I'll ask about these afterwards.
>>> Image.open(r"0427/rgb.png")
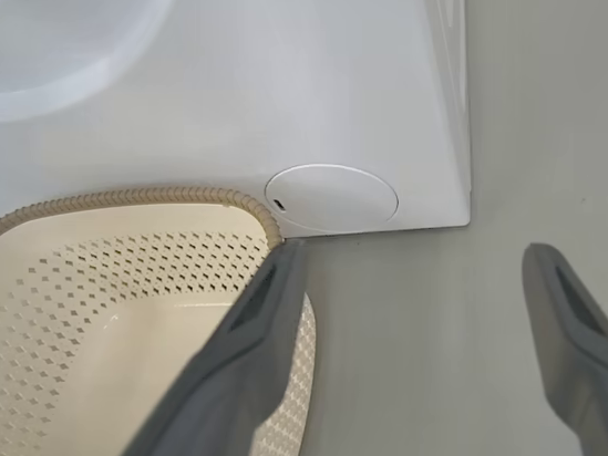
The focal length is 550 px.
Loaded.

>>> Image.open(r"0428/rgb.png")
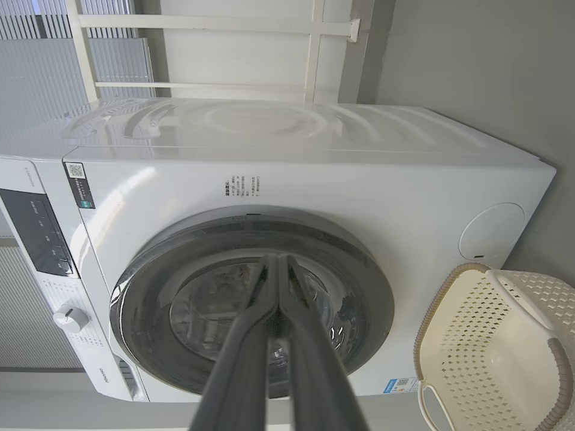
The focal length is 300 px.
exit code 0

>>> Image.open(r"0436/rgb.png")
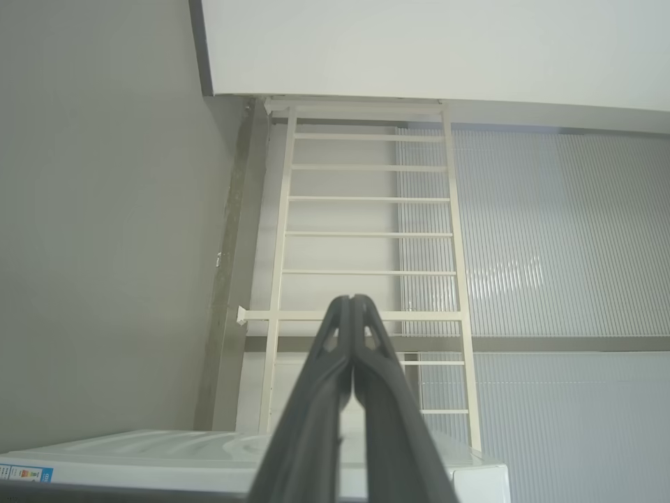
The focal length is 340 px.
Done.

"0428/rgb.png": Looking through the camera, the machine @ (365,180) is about 39.5 centimeters away.
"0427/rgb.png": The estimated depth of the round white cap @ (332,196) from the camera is 42.7 centimeters.
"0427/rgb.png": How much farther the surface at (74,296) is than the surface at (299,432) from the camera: 13.2 centimeters.
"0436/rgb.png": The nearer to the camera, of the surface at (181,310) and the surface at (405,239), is the surface at (181,310).
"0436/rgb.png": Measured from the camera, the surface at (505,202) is 138.2 centimeters away.
